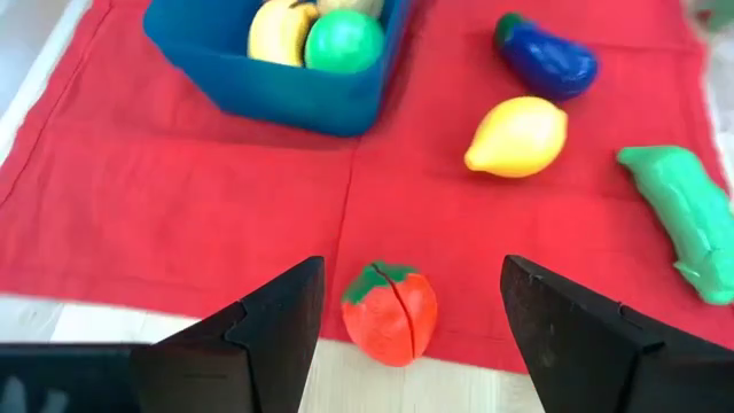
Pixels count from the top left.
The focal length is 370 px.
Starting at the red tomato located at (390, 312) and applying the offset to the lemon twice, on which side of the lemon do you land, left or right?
Right.
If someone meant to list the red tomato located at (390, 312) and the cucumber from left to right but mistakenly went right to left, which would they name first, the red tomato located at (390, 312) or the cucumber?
The cucumber.
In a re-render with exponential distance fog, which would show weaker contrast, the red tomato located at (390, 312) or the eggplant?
The eggplant.
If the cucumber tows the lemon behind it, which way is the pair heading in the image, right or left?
Right.
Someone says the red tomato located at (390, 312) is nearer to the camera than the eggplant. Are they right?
Yes.
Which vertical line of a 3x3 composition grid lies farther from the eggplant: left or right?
Left.
